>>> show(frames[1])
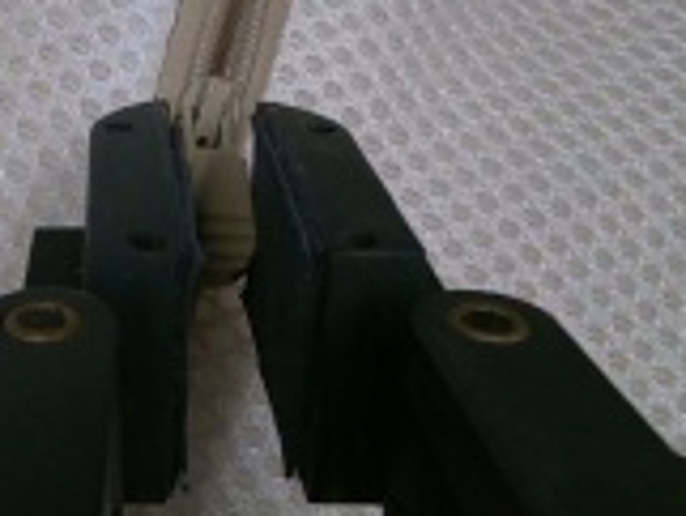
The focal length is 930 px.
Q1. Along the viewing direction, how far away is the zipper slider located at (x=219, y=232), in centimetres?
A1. 9.8 centimeters

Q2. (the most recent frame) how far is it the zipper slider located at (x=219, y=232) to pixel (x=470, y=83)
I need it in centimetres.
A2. 5.5 centimeters

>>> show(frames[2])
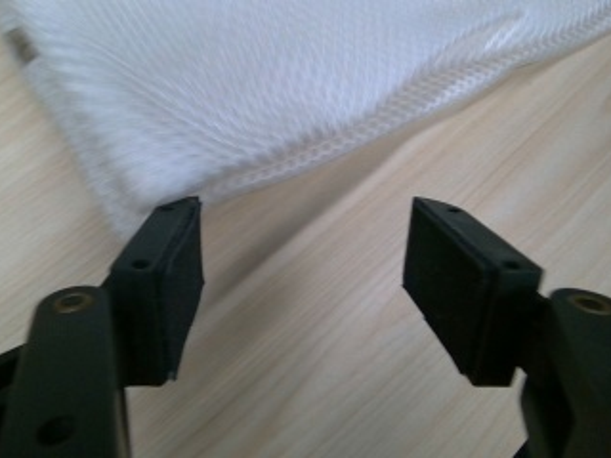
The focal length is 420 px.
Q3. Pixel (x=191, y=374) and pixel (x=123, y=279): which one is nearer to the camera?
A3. pixel (x=123, y=279)

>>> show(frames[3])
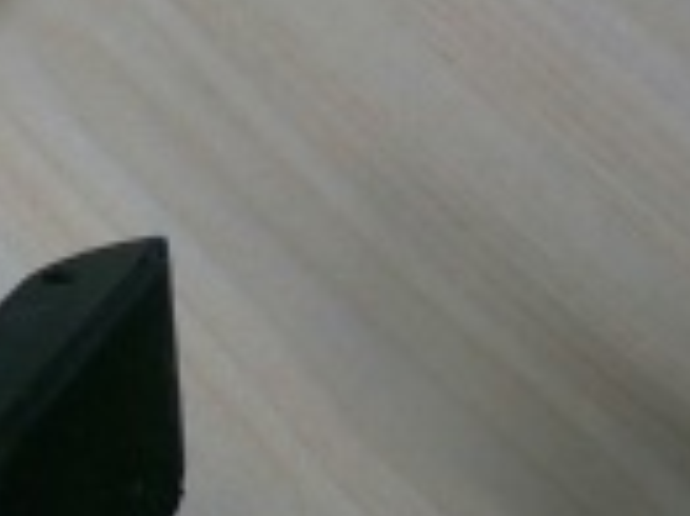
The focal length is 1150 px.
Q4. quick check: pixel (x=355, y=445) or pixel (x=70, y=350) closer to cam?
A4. pixel (x=70, y=350)

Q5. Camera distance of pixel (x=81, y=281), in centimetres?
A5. 9.0 centimeters

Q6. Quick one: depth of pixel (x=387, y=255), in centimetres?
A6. 14.6 centimeters

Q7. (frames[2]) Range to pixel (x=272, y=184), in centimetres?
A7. 15.3 centimeters

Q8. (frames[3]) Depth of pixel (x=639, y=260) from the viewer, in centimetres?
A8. 13.8 centimeters

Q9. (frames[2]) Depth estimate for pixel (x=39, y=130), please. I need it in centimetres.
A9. 13.8 centimeters

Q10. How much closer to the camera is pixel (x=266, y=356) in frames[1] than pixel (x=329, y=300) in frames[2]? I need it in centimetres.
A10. 5.8 centimeters

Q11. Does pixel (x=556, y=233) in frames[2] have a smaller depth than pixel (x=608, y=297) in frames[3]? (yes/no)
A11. no

